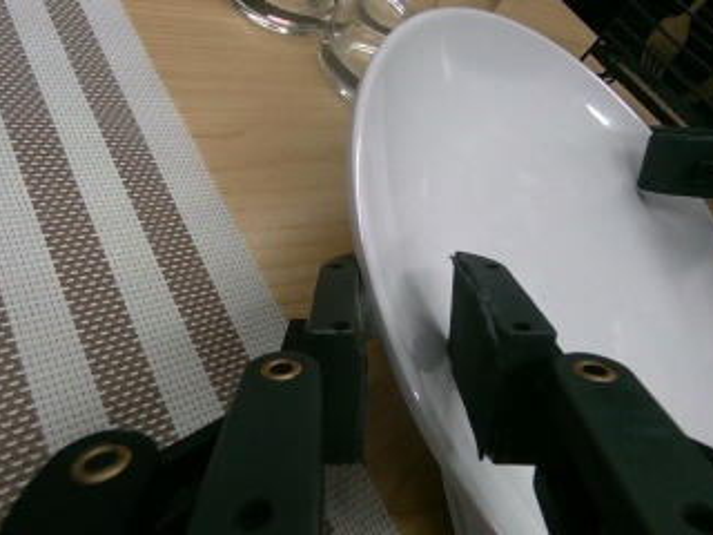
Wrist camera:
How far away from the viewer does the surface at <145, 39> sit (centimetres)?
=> 17.7cm
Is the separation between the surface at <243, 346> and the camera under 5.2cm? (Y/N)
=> N
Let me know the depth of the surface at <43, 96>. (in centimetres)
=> 14.2cm
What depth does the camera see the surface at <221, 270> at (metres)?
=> 0.135m
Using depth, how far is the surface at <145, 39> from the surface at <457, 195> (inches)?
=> 5.0in
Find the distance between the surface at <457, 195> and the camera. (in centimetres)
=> 16.3cm
